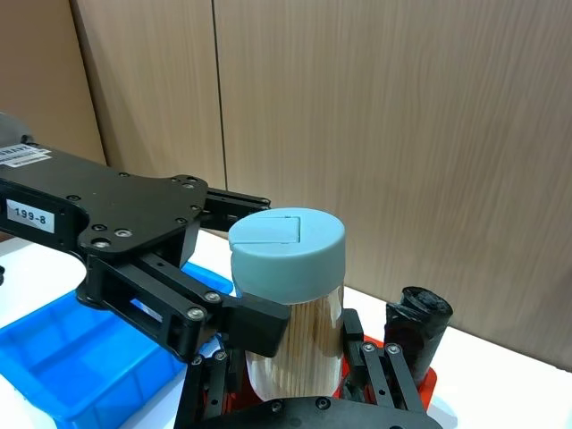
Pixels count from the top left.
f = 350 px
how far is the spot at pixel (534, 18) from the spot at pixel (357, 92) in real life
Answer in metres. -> 0.197 metres.
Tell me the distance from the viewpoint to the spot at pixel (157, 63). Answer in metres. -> 0.666 metres.
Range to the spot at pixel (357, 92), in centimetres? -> 47.1 centimetres.
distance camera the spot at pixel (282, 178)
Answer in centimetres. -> 59.7 centimetres.
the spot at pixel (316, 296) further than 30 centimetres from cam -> No.
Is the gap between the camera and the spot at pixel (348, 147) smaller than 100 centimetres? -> Yes.
